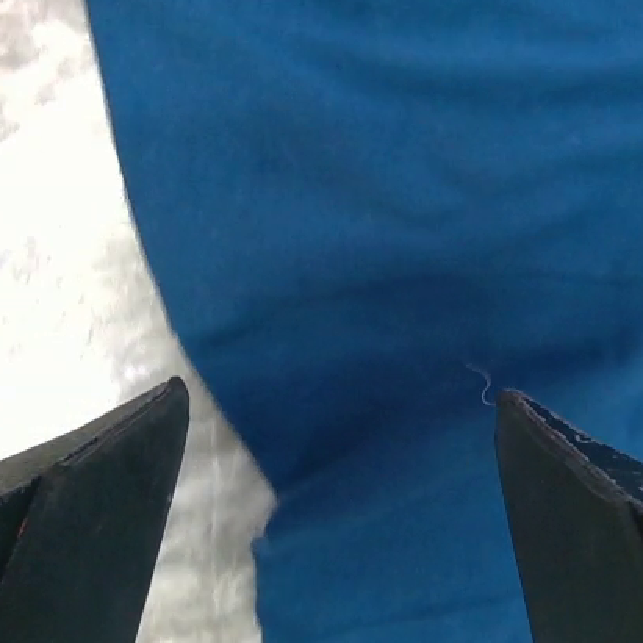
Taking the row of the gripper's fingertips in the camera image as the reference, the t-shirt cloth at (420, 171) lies above it.
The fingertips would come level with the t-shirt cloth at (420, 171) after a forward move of 7.4cm.
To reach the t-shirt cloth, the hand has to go right.
